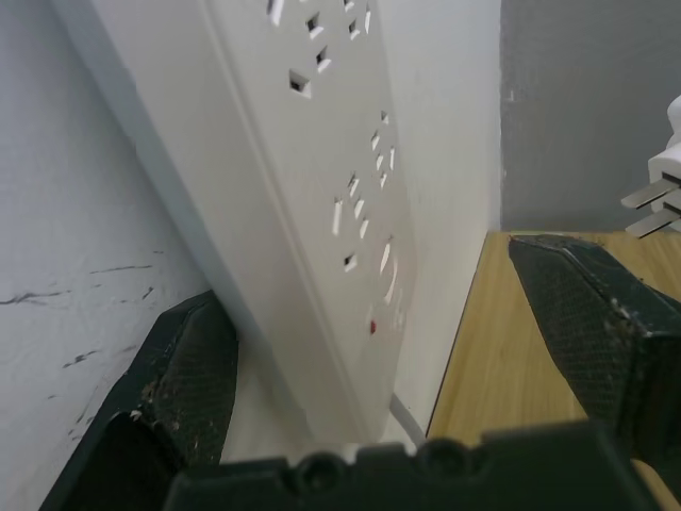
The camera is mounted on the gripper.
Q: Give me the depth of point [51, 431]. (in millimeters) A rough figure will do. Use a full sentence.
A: The estimated depth of point [51, 431] from the camera is 71 millimeters.
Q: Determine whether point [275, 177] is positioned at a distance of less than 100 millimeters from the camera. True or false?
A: true
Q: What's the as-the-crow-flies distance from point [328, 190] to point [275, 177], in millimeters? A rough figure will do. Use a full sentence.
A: In the real scene, point [328, 190] and point [275, 177] are separated by 19 millimeters, point to point.
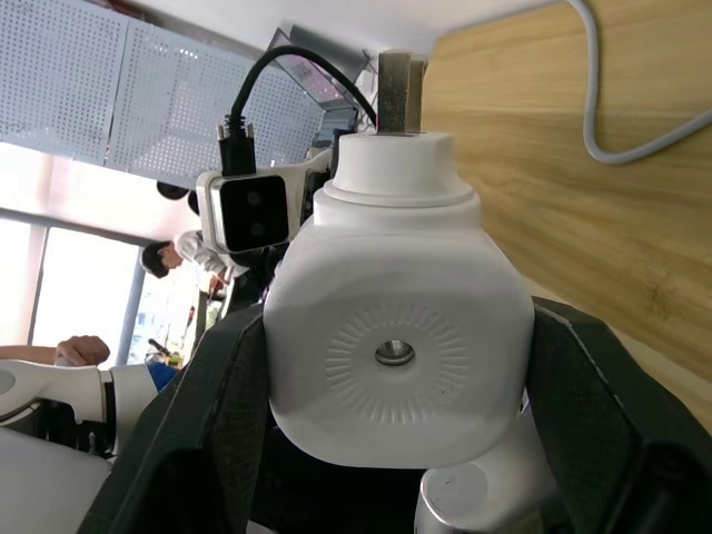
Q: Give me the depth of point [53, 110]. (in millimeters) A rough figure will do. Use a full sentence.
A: The estimated depth of point [53, 110] from the camera is 1365 millimeters.
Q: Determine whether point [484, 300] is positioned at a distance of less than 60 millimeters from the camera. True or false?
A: false
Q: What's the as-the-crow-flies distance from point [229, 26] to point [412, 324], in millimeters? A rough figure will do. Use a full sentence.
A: In the real scene, point [229, 26] and point [412, 324] are separated by 1308 millimeters, point to point.
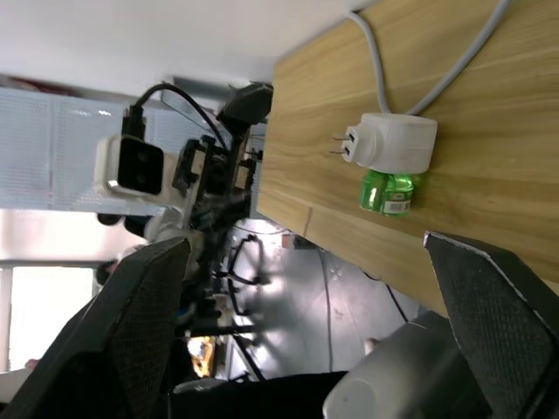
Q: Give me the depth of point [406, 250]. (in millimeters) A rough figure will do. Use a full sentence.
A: The estimated depth of point [406, 250] from the camera is 307 millimeters.
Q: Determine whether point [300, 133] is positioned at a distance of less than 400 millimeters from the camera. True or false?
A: false
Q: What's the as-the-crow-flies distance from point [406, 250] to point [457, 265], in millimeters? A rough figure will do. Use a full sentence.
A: In the real scene, point [406, 250] and point [457, 265] are separated by 232 millimeters, point to point.
